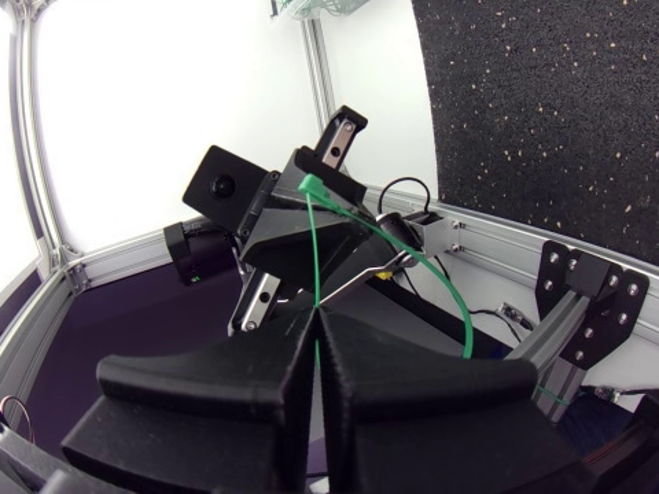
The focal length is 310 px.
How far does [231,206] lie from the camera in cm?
19.3

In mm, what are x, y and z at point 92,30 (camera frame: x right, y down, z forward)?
(-558, -503, 436)

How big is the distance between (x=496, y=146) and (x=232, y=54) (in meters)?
0.623

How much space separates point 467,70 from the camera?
1.202 ft

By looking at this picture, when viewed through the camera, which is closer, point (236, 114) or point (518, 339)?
point (518, 339)

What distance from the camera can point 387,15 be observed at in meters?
0.459

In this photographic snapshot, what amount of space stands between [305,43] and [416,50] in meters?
0.378

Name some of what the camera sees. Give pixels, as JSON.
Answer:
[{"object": "tie", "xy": [449, 290]}]

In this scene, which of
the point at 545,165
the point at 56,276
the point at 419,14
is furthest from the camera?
the point at 56,276

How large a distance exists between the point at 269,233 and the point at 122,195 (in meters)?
0.656

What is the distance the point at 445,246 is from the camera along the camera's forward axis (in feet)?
1.608

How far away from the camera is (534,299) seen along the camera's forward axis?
0.402m

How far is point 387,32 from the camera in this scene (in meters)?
0.479

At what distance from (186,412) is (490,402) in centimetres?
4.7

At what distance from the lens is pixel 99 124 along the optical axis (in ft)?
1.738

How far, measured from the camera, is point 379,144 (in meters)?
0.641

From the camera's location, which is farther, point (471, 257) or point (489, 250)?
point (471, 257)

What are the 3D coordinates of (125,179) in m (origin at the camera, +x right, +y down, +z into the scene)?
(-0.472, -0.153, 0.600)
